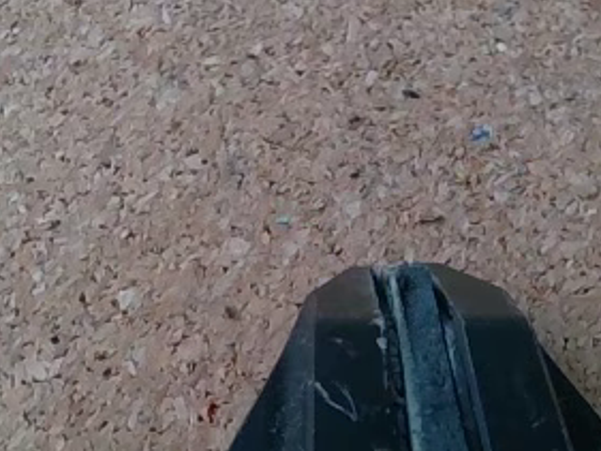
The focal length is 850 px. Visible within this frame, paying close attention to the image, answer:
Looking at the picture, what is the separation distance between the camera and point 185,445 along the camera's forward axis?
0.327 feet

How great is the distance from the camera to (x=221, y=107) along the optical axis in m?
0.12

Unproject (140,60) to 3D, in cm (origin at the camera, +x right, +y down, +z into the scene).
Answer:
(-2.4, -2.5, 12.6)

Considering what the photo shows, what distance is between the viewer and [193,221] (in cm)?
11.3

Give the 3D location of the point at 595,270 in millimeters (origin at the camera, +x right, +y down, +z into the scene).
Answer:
(38, 6, 106)

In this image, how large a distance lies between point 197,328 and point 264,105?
34 mm

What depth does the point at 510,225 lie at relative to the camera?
4.33 inches

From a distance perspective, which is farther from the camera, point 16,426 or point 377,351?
point 16,426

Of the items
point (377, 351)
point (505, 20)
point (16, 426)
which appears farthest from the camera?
point (505, 20)

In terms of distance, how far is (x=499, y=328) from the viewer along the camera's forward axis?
0.08m

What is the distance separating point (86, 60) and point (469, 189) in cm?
6.0

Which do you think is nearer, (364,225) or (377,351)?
(377,351)

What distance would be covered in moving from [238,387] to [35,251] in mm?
34

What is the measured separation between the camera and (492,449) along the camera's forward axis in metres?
0.06

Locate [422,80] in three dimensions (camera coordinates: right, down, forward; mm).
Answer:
(18, -21, 121)

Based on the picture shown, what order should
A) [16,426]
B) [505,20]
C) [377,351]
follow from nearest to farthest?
1. [377,351]
2. [16,426]
3. [505,20]

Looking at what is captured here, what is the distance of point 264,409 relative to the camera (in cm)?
8.0

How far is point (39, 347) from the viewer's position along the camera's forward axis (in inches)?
4.20

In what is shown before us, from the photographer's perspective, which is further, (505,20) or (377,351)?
(505,20)

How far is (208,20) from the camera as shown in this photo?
12.9 centimetres

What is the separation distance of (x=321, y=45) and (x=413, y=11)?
0.01 m

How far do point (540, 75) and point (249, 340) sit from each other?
5.6 cm
